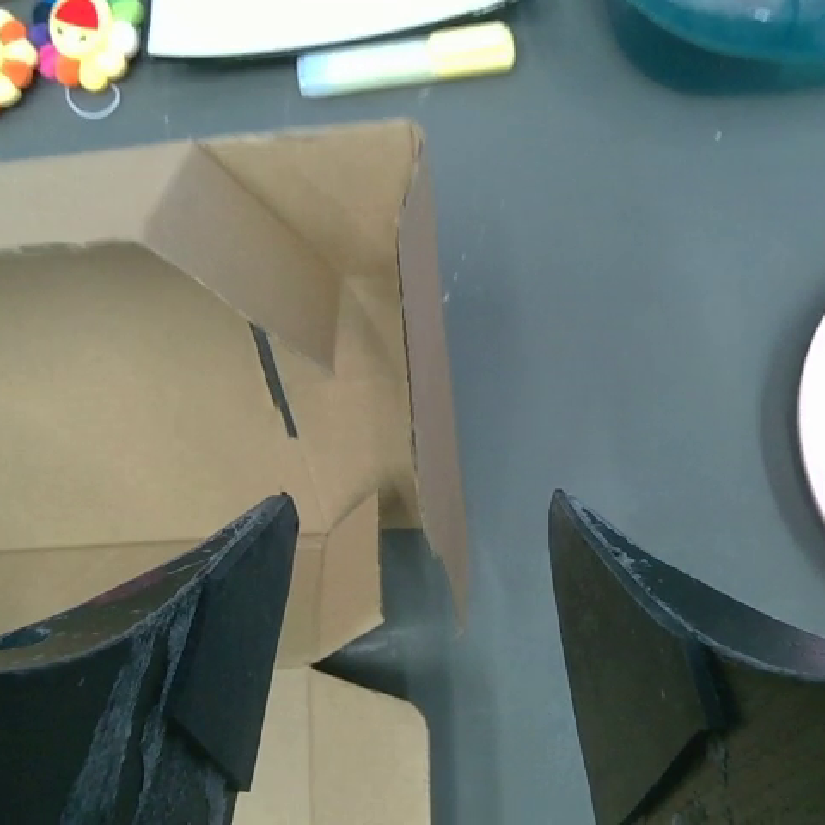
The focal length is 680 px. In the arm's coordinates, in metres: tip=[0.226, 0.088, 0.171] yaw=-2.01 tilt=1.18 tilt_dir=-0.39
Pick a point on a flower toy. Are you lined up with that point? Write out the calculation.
Flower toy: pixel (88, 38)
Spot straight below the gripper: (464, 569)
Offset right in the image ≈ -0.209 m
Offset up in the image ≈ 0.289 m
Image right, in the arm's axes = (cos(yaw), sin(yaw)) = (cos(-2.01), sin(-2.01)) = (-0.425, -0.905)
Image up, in the arm's axes = (-sin(yaw), cos(yaw)) = (0.905, -0.425)
Move = offset right × image right + offset up × image up = -0.209 × (-0.425, -0.905) + 0.289 × (0.905, -0.425) = (0.350, 0.066) m
Goal = tip + move = (0.226, 0.088) + (0.350, 0.066) = (0.576, 0.154) m
Distance to move = √(0.350² + 0.066²) = 0.356 m
Lined up (within 0.02 m)? 0.356 ≥ 0.02, so no
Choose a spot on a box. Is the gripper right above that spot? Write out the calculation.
Box: pixel (88, 433)
Spot straight below the gripper: (464, 569)
Offset right in the image ≈ -0.147 m
Offset up in the image ≈ 0.048 m
Image right, in the arm's axes = (cos(yaw), sin(yaw)) = (cos(-2.01), sin(-2.01)) = (-0.425, -0.905)
Image up, in the arm's axes = (-sin(yaw), cos(yaw)) = (0.905, -0.425)
Move = offset right × image right + offset up × image up = -0.147 × (-0.425, -0.905) + 0.048 × (0.905, -0.425) = (0.106, 0.113) m
Goal = tip + move = (0.226, 0.088) + (0.106, 0.113) = (0.332, 0.201) m
Distance to move = √(0.106² + 0.113²) = 0.155 m
Lined up (within 0.02 m)? 0.155 ≥ 0.02, so no
